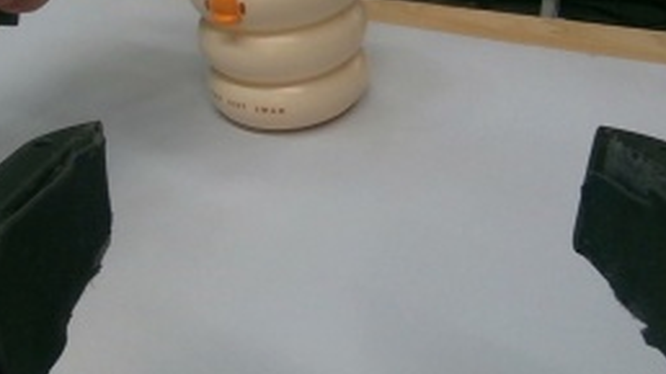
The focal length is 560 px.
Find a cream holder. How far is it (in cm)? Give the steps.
Position in the image: (285, 14)
Opposite edges: (200, 30), (366, 26)
Size in pixels = sqrt((366 - 200)^2 + (30 - 26)^2) = 166 px
True size ≈ 9.4 cm
Distance from the camera = focal length * true size / size in pixels = 560 * 9.4 / 166 = 31.7 cm
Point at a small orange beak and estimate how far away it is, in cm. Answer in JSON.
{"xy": [223, 6], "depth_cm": 28.9}
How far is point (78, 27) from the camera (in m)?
0.522
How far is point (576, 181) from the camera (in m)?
0.272
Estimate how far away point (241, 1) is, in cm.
28.7
